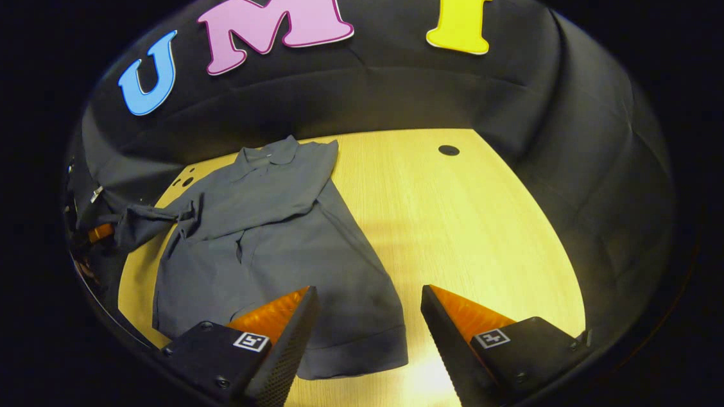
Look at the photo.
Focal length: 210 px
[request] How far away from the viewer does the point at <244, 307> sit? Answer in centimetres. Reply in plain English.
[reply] 22.8 centimetres.
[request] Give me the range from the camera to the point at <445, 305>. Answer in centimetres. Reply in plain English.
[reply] Somewhere near 10.4 centimetres.
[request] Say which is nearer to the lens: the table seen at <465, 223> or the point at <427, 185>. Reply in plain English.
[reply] The table seen at <465, 223> is closest.
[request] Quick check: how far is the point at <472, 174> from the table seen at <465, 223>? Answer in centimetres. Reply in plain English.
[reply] It's about 15.1 centimetres.
